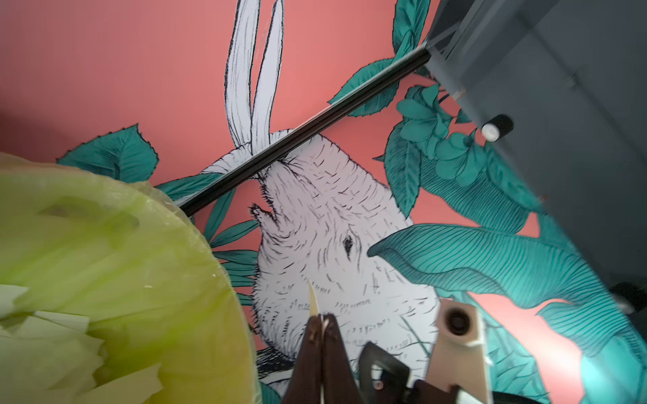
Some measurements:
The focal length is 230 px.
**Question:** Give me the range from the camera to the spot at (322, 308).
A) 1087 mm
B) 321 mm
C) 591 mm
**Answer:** C

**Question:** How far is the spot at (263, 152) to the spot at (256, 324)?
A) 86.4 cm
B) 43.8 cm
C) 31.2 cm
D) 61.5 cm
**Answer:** B

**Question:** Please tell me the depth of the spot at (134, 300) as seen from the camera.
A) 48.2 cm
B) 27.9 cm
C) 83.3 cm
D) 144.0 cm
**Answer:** B

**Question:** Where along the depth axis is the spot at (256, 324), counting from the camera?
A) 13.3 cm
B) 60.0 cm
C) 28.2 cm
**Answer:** B

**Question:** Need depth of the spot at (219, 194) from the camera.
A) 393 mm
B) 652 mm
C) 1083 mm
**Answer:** B

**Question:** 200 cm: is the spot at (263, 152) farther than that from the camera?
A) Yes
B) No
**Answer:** B

